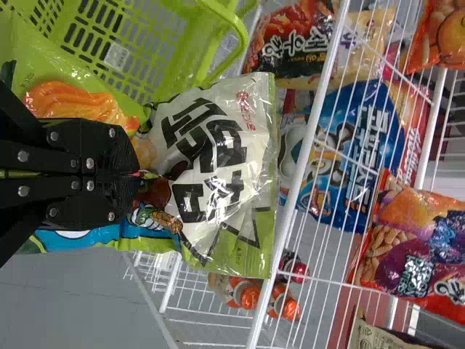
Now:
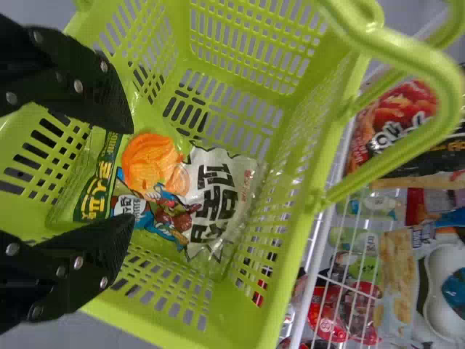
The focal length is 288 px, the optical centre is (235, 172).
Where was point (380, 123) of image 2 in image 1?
[268, 36]
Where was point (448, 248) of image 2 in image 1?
[299, 127]
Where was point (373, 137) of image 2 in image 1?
[263, 47]
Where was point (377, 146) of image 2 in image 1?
[265, 54]
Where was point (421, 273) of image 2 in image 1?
[282, 144]
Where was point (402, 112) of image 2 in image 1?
[283, 28]
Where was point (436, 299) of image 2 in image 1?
[287, 158]
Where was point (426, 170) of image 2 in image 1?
[294, 74]
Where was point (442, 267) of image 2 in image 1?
[294, 139]
